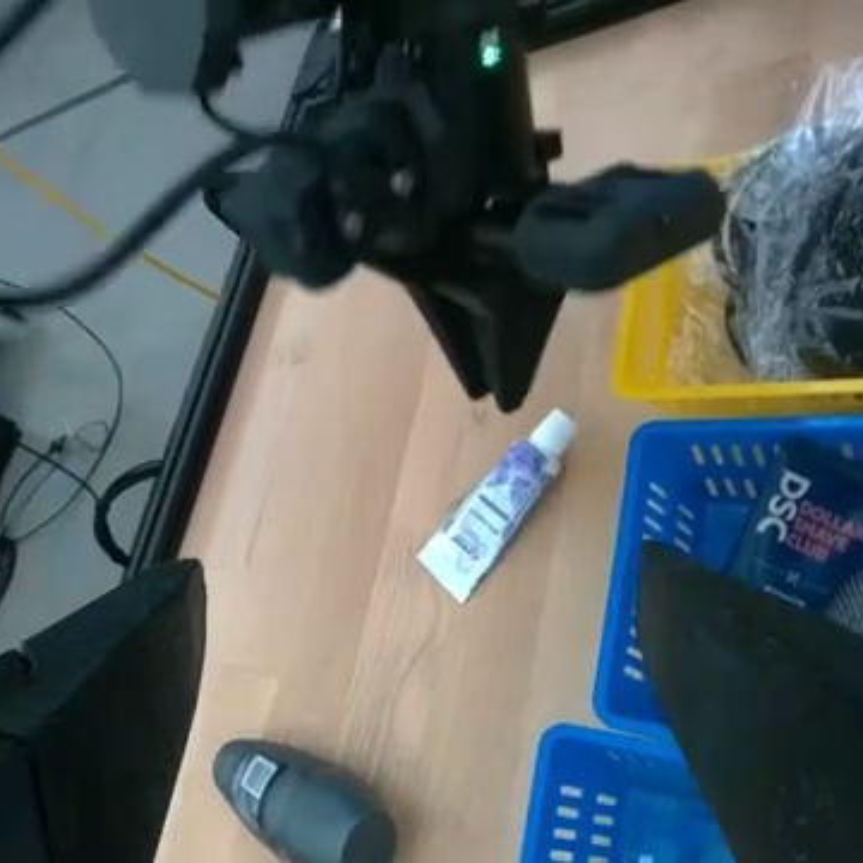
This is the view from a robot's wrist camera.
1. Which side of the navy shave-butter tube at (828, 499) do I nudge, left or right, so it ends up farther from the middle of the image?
left
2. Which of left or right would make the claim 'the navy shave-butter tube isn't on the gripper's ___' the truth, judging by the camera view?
left
